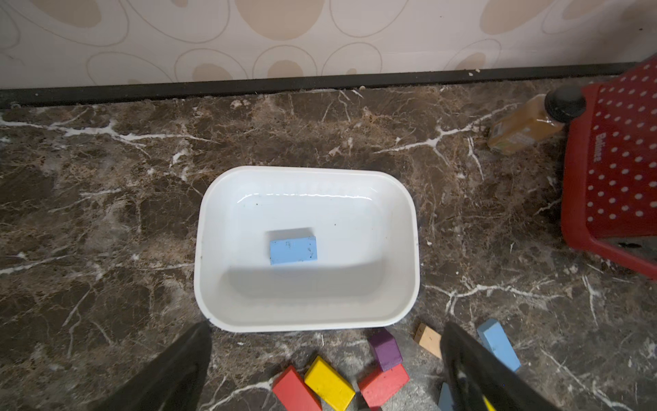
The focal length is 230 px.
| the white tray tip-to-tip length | 24.5 cm |
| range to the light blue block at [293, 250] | 29.6 cm |
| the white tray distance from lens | 31.3 cm |
